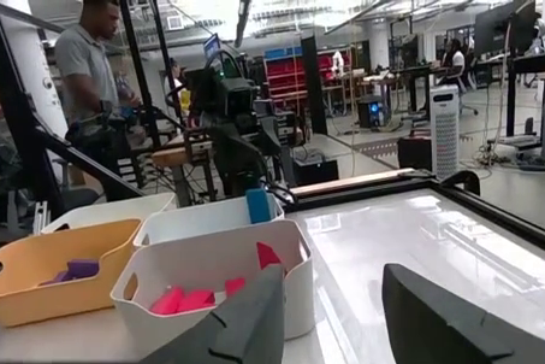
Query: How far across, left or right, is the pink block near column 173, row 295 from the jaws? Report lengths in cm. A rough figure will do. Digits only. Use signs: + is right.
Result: -15
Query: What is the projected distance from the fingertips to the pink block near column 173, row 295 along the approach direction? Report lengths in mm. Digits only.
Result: 308
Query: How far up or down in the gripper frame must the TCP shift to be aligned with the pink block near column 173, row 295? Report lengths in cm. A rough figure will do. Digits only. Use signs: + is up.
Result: -19
